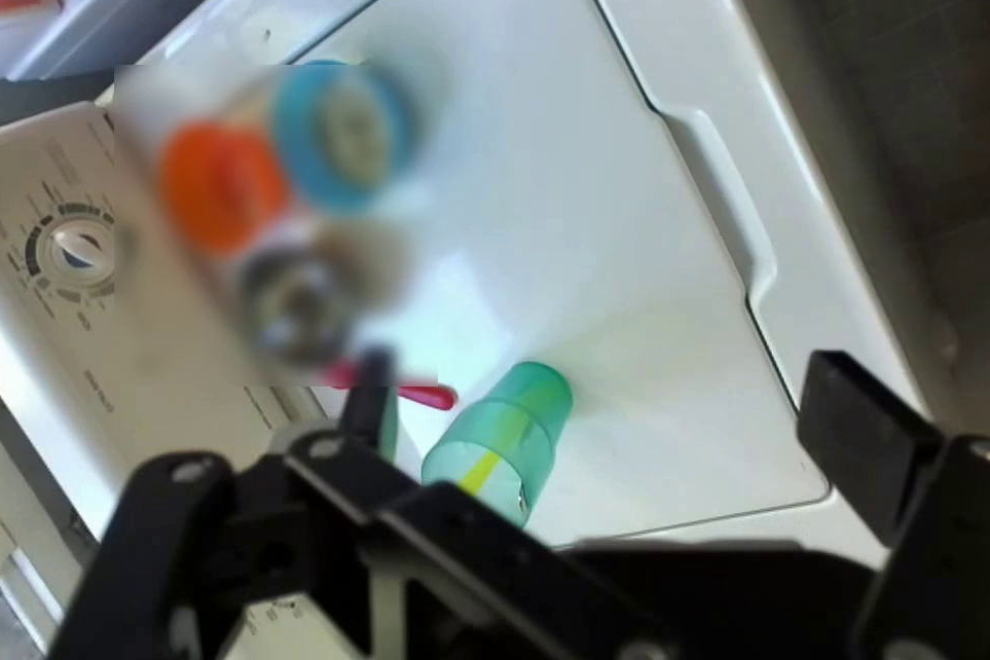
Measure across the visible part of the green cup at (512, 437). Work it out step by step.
Actual span ≈ 7.7 cm
Endpoints: (461, 412), (554, 457)
Span in the image = √((554 - 461)² + (457 - 412)²) = 103 px
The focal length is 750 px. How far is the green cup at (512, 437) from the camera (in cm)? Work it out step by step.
Depth = focal length · actual span / span in the image = 750 · 7.7 / 103 = 56.1 cm
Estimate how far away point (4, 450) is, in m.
0.81
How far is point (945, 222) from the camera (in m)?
1.26
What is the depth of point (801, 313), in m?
0.54
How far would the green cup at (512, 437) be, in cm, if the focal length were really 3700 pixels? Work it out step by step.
Depth = focal length · actual span / span in the image = 3700 · 7.7 / 103 = 276.6 cm
